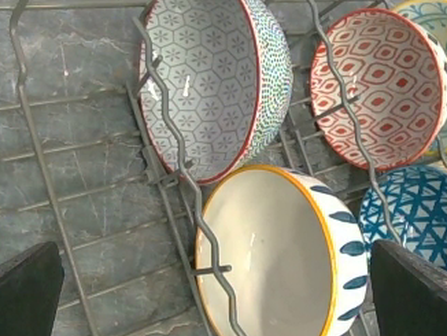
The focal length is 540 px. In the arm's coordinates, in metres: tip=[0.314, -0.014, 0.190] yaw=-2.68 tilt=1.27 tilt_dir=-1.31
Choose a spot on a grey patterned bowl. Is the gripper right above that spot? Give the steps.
Grey patterned bowl: at (210, 73)
Where the gripper would land: (43, 311)
Gap right in the image ≈ 0.069 m
Gap up in the image ≈ 0.137 m
Image right, in the arm's axes = (cos(yaw), sin(yaw)) = (cos(-2.68), sin(-2.68)) = (-0.895, -0.445)
Image up, in the arm's axes = (-sin(yaw), cos(yaw)) = (0.445, -0.895)
Move = gap right × image right + gap up × image up = 0.069 × (-0.895, -0.445) + 0.137 × (0.445, -0.895) = (-0.001, -0.153) m
Target = tip + move = (0.314, -0.014) + (-0.001, -0.153) = (0.313, -0.167) m
Length of the move = √((-0.001)² + (-0.153)²) = 0.153 m
Lined up (within 0.02 m)? 0.153 ≥ 0.02, so no
